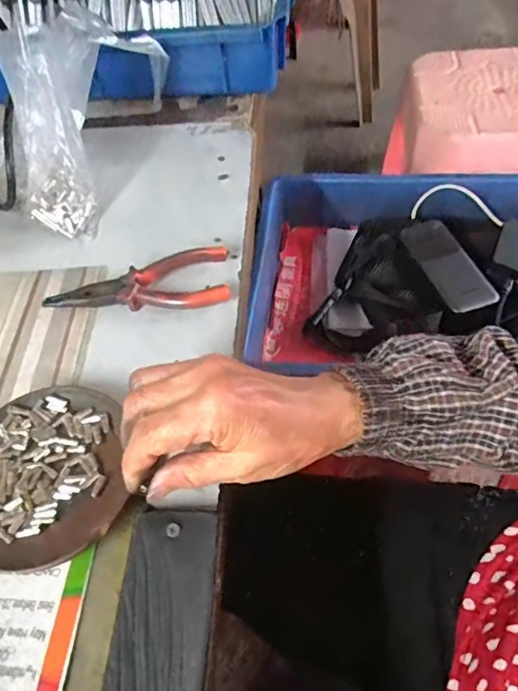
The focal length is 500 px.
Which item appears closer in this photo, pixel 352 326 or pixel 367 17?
pixel 352 326

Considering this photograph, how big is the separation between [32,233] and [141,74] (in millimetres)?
226

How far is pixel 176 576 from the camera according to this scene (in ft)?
0.888

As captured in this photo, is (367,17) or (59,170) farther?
(367,17)

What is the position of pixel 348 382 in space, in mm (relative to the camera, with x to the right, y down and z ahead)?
(52, 21, 292)

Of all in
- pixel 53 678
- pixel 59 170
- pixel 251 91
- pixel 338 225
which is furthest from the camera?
pixel 338 225

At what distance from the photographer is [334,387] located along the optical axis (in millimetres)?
292

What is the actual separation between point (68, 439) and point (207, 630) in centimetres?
14.6

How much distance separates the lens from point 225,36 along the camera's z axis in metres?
0.511

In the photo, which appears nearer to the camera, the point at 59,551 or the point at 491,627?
the point at 59,551

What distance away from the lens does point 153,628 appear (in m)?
0.257

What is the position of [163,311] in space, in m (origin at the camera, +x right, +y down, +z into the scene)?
(-0.073, -0.026, 0.390)

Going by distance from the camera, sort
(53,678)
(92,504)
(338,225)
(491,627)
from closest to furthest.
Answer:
(53,678) < (92,504) < (491,627) < (338,225)

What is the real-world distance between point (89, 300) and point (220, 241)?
0.398 ft

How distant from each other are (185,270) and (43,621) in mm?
255

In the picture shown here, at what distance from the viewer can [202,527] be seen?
28.4 centimetres

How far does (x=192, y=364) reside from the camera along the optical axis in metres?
0.269

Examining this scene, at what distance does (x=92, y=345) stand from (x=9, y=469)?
0.110 meters

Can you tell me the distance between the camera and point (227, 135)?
20.91 inches

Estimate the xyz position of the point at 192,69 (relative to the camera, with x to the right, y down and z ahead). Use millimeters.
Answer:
(-73, -300, 548)

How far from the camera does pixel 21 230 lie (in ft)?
1.525

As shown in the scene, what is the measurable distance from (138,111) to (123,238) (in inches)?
8.41

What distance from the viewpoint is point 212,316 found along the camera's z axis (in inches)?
15.01
